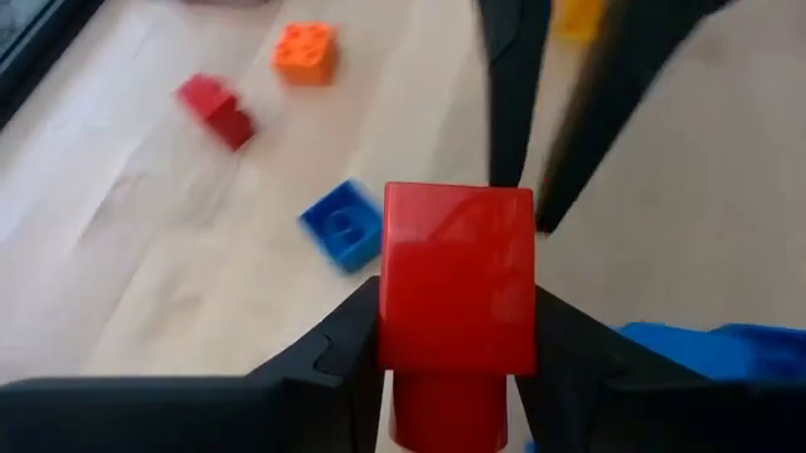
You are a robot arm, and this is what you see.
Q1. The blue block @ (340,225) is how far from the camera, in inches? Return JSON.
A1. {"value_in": 7.6}

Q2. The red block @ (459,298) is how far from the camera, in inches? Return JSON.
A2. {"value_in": 3.2}

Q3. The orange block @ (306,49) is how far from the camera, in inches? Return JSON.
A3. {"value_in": 9.5}

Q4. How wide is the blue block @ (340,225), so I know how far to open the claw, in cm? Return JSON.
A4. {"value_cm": 3.1}

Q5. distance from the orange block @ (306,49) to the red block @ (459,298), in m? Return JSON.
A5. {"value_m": 0.213}

